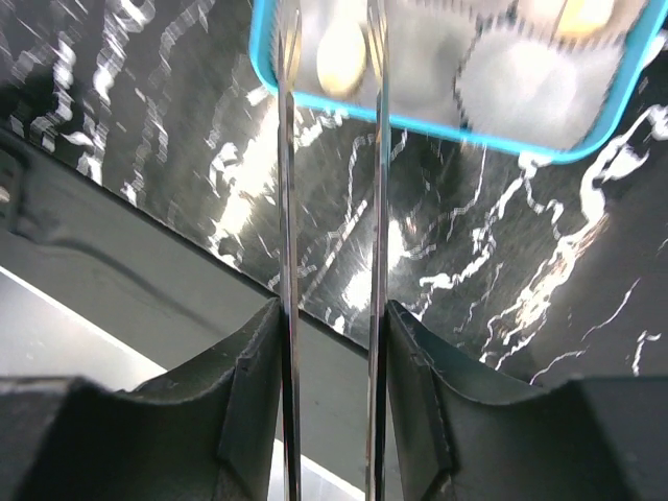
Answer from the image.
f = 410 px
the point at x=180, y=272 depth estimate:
33.1 centimeters
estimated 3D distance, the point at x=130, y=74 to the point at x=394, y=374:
28.8 centimeters
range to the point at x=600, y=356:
28.0 centimeters
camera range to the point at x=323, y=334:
32.1 centimeters
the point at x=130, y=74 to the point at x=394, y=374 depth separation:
16.9 centimeters
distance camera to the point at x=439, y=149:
26.1 centimeters
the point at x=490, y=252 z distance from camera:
27.5 centimeters
